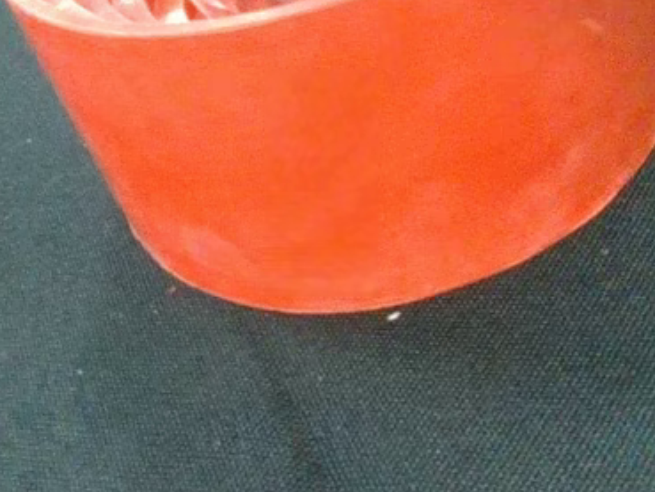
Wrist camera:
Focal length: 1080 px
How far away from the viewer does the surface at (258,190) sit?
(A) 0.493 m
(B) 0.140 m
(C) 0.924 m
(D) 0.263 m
(B)
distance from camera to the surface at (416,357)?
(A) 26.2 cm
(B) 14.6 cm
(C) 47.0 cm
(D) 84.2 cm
(B)
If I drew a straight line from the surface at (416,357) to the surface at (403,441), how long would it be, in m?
0.013 m
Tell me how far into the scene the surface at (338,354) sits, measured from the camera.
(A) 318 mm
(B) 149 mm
(B)
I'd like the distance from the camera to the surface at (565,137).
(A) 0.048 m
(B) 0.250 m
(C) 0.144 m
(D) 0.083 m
(C)
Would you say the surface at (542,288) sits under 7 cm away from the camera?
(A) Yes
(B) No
(B)
